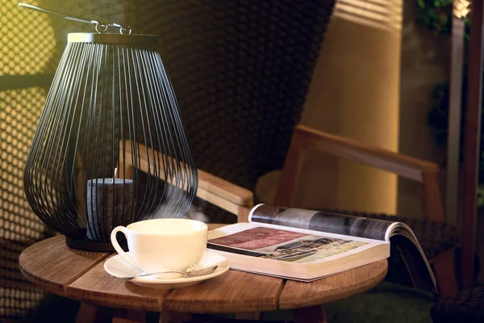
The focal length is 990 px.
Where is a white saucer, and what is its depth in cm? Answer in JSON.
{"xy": [173, 283], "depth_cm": 117.3}
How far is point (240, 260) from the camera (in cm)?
126.0
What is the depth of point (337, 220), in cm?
138.8
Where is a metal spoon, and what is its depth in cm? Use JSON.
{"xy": [184, 274], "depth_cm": 120.0}
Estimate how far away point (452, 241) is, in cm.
184.9
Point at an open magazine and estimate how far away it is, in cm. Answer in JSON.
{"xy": [320, 245], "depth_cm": 130.9}
